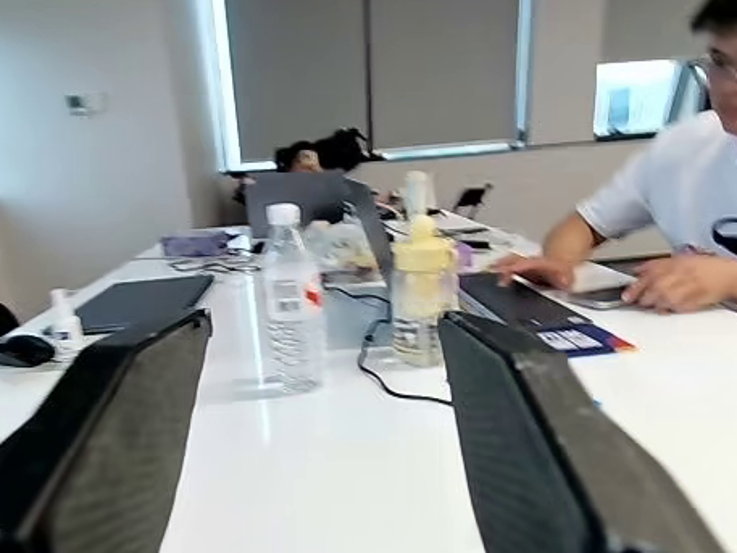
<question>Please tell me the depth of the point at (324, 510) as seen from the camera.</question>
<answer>37 centimetres</answer>
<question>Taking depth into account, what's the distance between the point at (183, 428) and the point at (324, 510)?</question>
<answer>32 centimetres</answer>
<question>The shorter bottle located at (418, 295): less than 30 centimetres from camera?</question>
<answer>No</answer>
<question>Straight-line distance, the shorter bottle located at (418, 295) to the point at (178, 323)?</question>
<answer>51 centimetres</answer>
